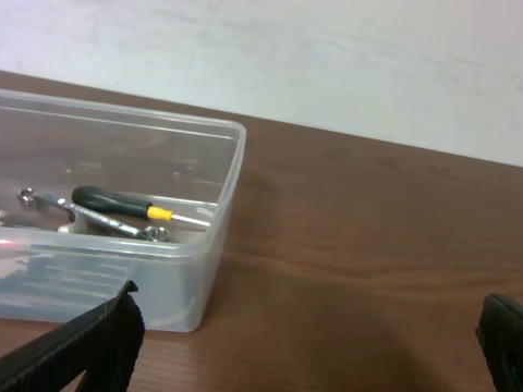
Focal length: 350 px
**Question:** Side offset from my fingertips to the container at <47, 143>? Measure in inches. No need to be exact.
**Answer:** left: 11 in

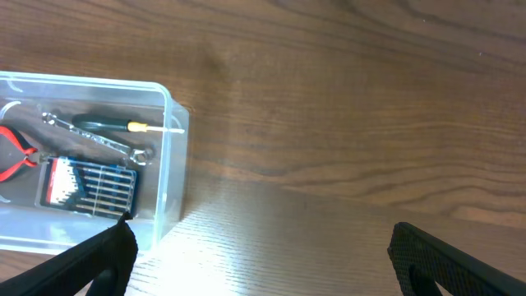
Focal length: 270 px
**Question:** Side offset from my fingertips to the container at <44, 230>? Measure in inches. No need to be exact.
**Answer:** left: 12 in

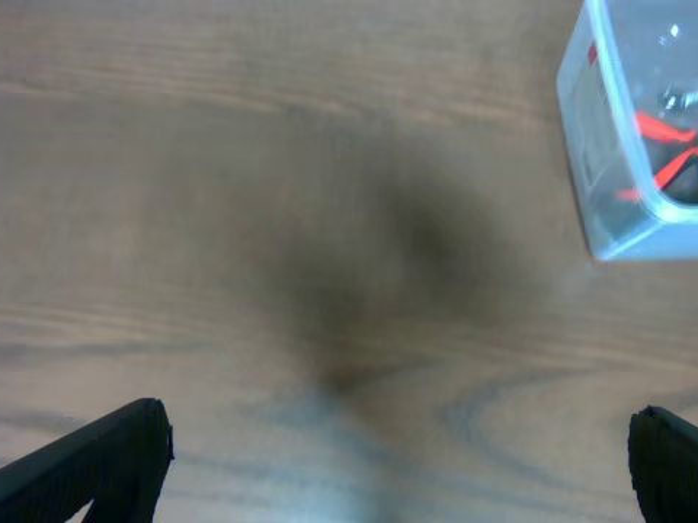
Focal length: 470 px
**Question:** Side offset from my fingertips to the container at <652, 45>? Measure in inches. No need to be exact.
**Answer:** right: 8 in

